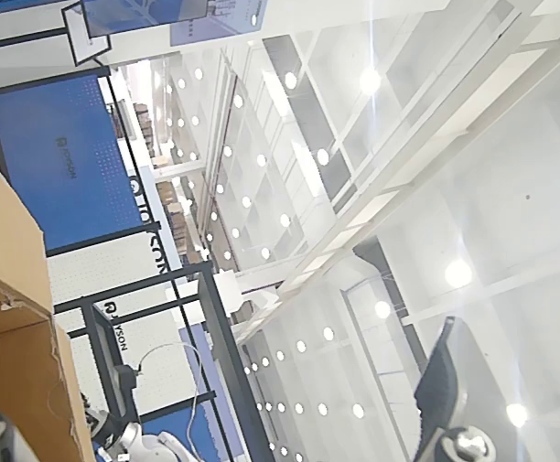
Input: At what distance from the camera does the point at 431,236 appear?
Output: Looks like 6173 millimetres.
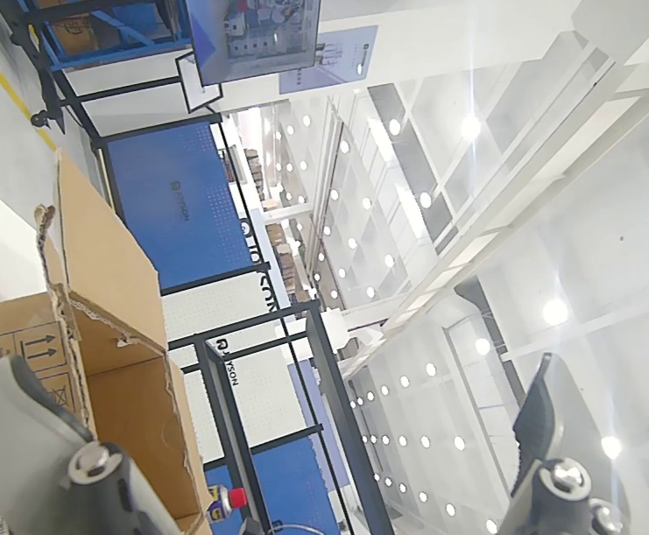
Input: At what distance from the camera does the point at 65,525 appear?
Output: Looks like 76 millimetres.
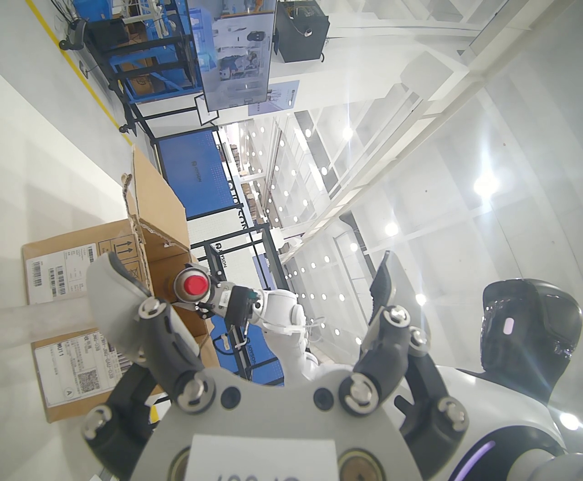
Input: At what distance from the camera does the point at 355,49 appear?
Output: Looks like 3354 millimetres.
